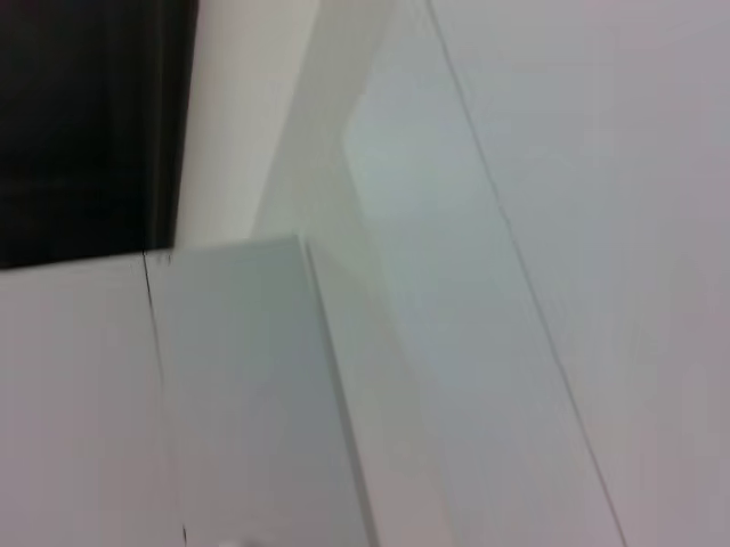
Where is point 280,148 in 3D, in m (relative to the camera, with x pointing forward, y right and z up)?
(1.470, -0.197, 0.270)

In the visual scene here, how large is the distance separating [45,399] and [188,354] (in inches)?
9.60

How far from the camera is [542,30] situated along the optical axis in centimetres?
65.2

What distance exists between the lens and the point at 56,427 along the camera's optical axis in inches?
46.11

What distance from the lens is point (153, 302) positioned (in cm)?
128.5

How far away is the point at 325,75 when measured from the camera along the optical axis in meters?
1.176

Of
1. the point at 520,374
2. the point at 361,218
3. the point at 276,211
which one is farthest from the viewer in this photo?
the point at 276,211

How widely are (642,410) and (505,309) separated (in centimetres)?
19.7

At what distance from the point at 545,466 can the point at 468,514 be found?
0.206m

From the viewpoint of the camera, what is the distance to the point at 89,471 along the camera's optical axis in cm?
115.4

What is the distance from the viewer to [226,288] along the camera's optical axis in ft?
4.380

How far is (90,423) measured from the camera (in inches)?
46.63

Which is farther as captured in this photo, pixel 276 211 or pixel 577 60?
pixel 276 211

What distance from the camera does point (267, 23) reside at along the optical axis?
4.703 ft

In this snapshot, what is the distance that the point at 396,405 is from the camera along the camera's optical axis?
1.085 m

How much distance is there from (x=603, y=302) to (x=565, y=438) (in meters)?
0.163

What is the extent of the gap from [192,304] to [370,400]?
39.3cm

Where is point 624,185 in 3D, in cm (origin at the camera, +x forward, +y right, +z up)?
(59.1, 21.4, 7.7)

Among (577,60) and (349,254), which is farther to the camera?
(349,254)

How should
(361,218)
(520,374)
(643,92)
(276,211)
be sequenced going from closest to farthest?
(643,92)
(520,374)
(361,218)
(276,211)

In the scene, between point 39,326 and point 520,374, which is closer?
point 520,374

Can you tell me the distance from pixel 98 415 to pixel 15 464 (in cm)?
14.4

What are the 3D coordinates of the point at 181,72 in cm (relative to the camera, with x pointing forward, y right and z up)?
(255.0, -69.9, 74.5)
